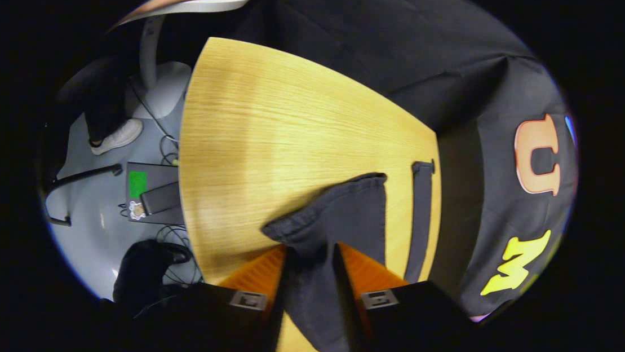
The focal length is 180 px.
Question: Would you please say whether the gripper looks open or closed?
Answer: Partly open

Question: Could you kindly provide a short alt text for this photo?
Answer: A wrist-camera view of a gripper with orange fingers above dark fabric on a light wooden table.

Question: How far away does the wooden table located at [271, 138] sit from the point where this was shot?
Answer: 0.143 meters.

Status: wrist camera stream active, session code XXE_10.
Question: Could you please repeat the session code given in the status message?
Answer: The session code is XXE_10.

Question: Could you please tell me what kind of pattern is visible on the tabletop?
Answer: Wood grain

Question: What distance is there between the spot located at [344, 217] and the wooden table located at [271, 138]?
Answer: 0.117 meters.

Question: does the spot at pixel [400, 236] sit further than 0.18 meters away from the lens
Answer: Yep.

